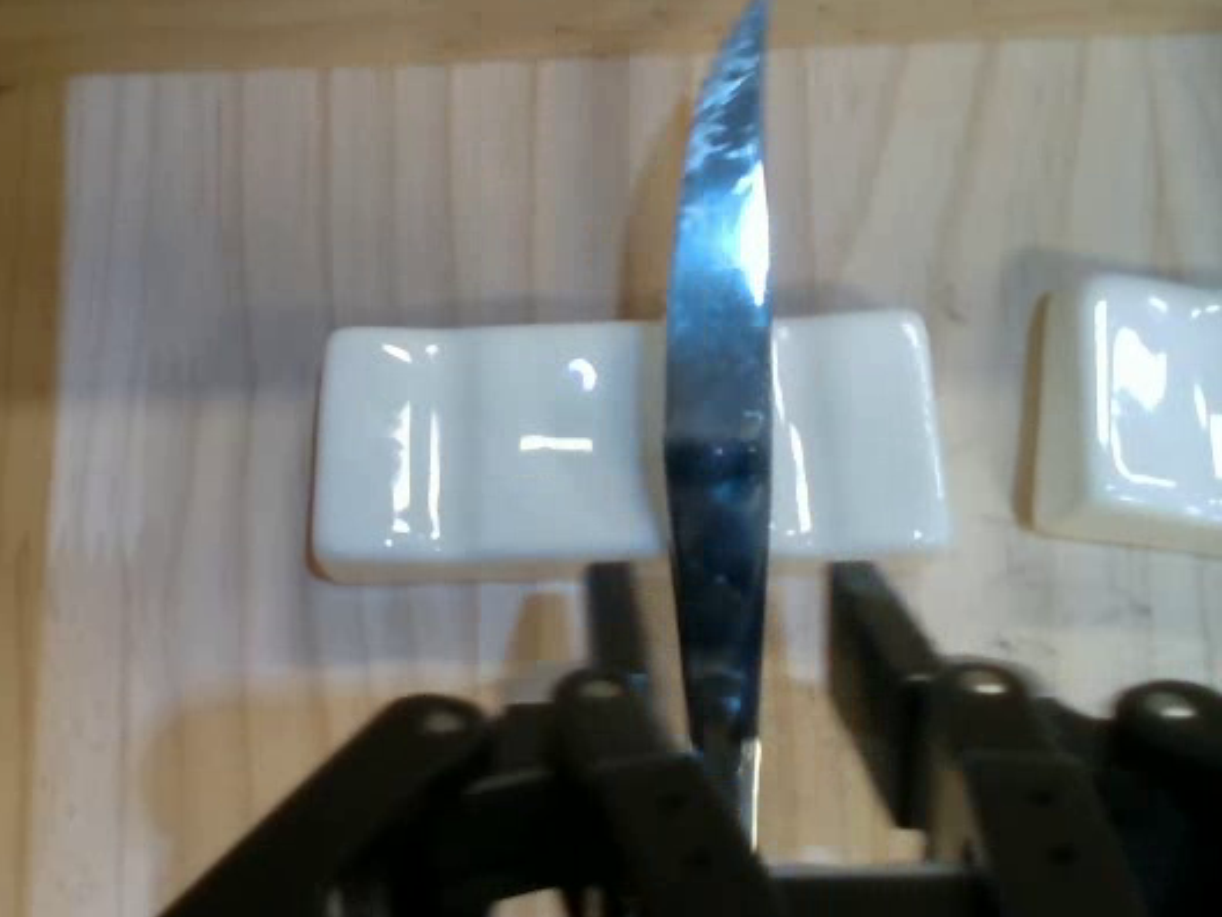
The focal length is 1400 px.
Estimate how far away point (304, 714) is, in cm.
24.8
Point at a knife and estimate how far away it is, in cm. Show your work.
Pixel: (720, 313)
Endpoints: (665, 417), (769, 417)
Apparent size = 769 - 665 = 104 px
Actual size ≈ 1.7 cm
Distance = focal length × actual size / apparent size = 1400 × 1.7 / 104 = 22.9 cm
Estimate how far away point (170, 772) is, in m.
0.247
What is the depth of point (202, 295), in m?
0.265
